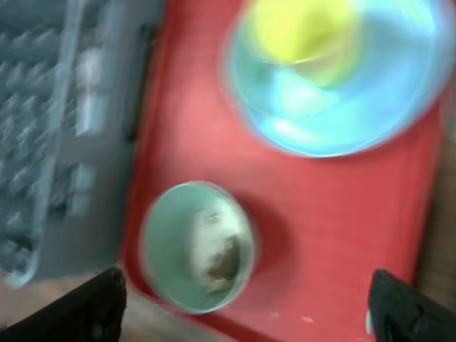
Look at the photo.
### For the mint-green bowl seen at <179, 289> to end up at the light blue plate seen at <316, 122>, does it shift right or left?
right

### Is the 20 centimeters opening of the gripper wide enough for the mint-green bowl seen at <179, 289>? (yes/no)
yes

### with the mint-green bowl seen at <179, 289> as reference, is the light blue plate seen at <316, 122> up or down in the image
up

